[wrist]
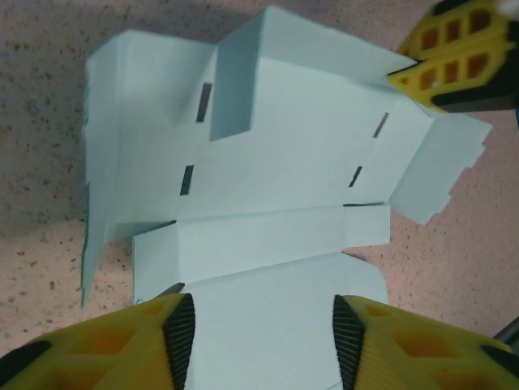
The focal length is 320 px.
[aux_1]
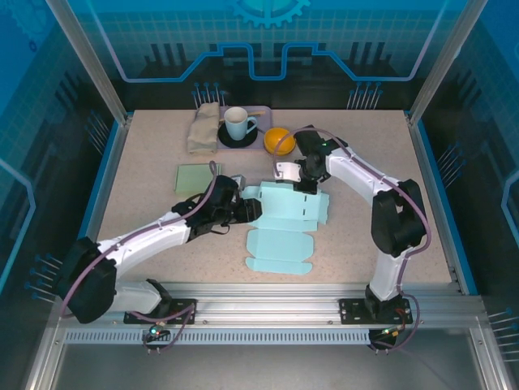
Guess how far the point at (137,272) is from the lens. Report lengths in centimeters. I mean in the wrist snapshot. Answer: 18.4 cm
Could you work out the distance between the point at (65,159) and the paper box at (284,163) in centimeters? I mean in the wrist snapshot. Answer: 12.9 cm
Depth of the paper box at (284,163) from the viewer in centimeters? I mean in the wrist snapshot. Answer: 21.2 cm
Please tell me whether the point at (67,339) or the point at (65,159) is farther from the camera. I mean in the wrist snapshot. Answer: the point at (65,159)
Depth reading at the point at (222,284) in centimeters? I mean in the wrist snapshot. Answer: 21.1 cm
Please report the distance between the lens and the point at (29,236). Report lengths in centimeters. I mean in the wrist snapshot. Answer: 15.9 cm
